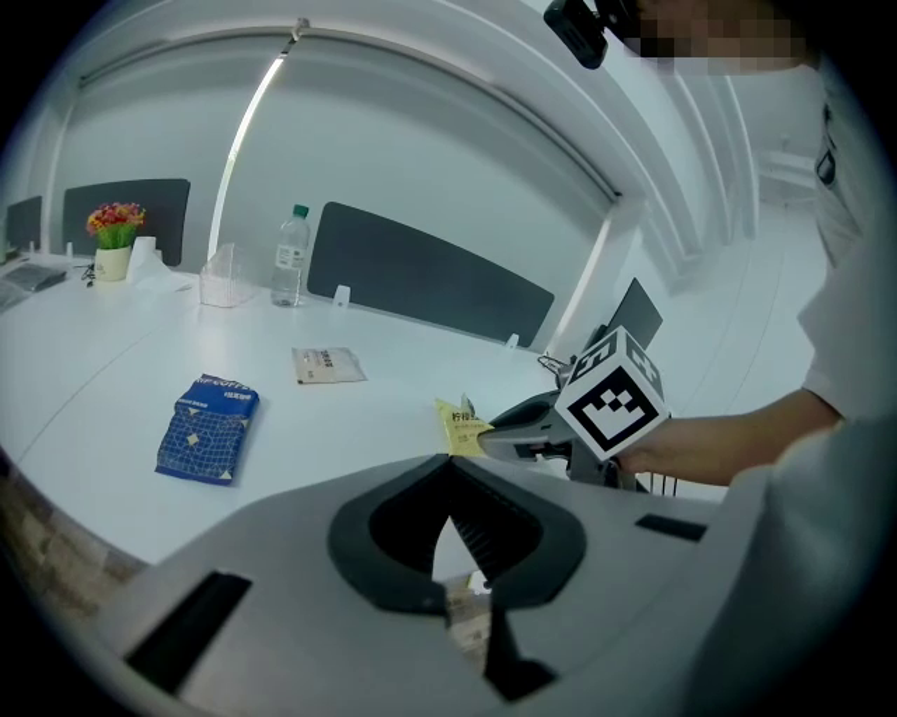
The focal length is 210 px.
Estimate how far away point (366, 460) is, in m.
0.188
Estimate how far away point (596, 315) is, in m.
1.011
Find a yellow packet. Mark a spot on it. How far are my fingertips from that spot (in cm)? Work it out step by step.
Where the fingertips would meet: pixel (462, 452), depth ≈ 11.0 cm
Yellow packet: pixel (459, 422), depth ≈ 25.5 cm
Forward = object depth - fingertip depth = 25.5 - 11.0 = 14.5 cm
Right of the fingertips ≈ 0.5 cm
Down from the fingertips ≈ 3.0 cm
Total distance = sqrt(forward^2 + right^2 + down^2) = sqrt(14.5^2 + 0.5^2 + 3.0^2) = 14.8 cm
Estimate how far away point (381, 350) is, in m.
0.396
